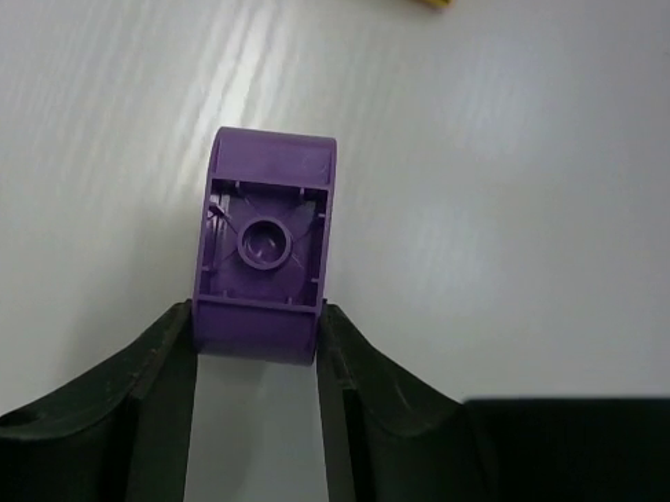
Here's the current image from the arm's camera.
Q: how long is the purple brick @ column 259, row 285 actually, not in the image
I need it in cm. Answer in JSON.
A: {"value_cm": 5.7}
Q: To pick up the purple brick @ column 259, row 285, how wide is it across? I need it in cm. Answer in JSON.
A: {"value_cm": 3.2}
